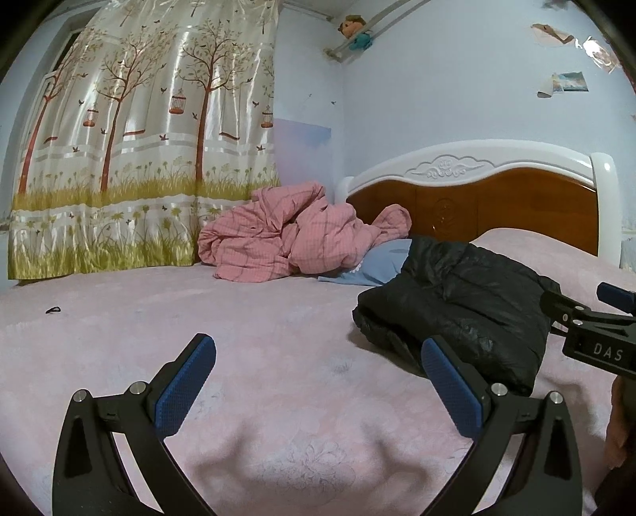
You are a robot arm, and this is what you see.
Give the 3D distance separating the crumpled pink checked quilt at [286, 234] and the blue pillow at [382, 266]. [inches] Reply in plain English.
Looks like 14.7 inches.
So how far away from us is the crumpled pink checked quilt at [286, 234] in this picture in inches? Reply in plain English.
It's roughly 35.0 inches from the lens.
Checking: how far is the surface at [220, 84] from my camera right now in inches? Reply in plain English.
The depth is 38.6 inches.
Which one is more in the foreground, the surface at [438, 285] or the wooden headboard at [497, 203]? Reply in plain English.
It looks like the surface at [438, 285] is nearer.
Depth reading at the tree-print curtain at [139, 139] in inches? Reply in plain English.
I'd estimate 31.8 inches.
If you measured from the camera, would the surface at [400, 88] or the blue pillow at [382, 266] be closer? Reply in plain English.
It looks like the blue pillow at [382, 266] is nearer.
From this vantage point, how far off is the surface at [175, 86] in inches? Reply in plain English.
31.2 inches or so.
